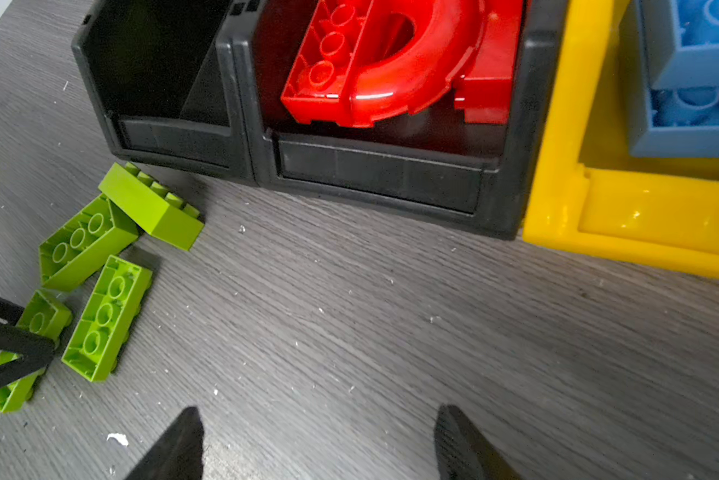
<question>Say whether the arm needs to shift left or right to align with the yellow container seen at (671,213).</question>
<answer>To grasp the yellow container seen at (671,213), the jaws have to slide right.</answer>
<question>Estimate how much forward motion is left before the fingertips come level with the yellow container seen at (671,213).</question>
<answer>The fingertips would draw level with the yellow container seen at (671,213) after a forward move of 3.6 centimeters.</answer>
